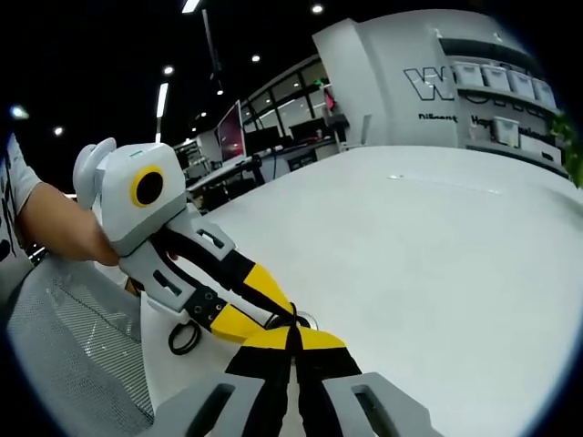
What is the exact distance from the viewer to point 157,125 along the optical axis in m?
2.913

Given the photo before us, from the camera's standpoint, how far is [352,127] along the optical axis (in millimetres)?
2102

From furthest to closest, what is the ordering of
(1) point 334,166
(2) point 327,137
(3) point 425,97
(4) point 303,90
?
(4) point 303,90, (2) point 327,137, (3) point 425,97, (1) point 334,166

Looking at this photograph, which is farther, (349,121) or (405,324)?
(349,121)

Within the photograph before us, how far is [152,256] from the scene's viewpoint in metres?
0.114

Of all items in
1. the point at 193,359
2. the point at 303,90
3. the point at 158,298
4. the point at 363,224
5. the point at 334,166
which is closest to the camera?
the point at 158,298

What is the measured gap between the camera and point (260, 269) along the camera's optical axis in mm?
143

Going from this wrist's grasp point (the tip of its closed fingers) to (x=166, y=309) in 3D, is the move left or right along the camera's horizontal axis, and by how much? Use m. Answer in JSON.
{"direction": "left", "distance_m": 0.088}

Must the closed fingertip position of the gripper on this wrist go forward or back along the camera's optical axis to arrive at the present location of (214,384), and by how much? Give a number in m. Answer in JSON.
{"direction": "back", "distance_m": 0.081}

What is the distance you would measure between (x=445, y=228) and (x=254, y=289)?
24.3cm

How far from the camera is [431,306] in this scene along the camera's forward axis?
0.122 m

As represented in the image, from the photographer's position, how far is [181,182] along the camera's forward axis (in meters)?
0.126

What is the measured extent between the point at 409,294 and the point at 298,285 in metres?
0.112

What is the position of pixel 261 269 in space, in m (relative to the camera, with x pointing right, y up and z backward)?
(-0.024, -0.030, -0.143)

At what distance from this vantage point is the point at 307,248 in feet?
0.831

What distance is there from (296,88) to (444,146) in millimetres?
3632

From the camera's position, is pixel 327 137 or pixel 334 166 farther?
pixel 327 137

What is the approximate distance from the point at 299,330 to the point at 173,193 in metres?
0.127

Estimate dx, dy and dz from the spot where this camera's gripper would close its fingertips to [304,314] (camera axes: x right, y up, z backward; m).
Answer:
(0.004, -0.003, -0.013)

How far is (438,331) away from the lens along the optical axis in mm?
100

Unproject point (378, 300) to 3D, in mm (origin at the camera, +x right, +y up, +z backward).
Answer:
(74, -61, -149)

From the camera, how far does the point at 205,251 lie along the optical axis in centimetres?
13.8

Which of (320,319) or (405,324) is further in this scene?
(320,319)

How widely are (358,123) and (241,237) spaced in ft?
7.631

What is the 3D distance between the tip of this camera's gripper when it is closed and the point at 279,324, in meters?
0.020

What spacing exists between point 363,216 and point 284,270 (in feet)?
0.505

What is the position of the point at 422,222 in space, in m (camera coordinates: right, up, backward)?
(0.180, 0.011, -0.228)
